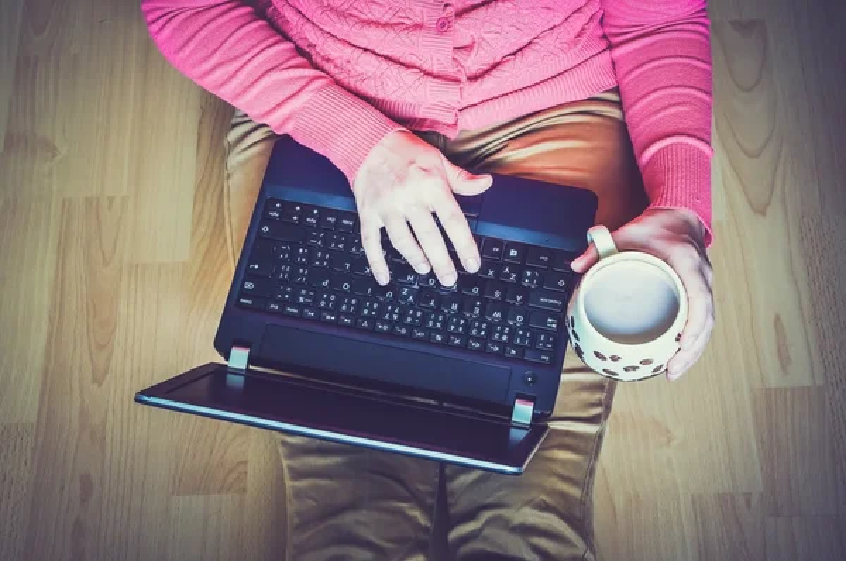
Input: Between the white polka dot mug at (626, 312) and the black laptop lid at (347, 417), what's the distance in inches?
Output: They're about 8.7 inches apart.
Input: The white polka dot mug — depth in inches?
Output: The depth is 29.0 inches.
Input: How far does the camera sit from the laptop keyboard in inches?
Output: Around 32.6 inches.
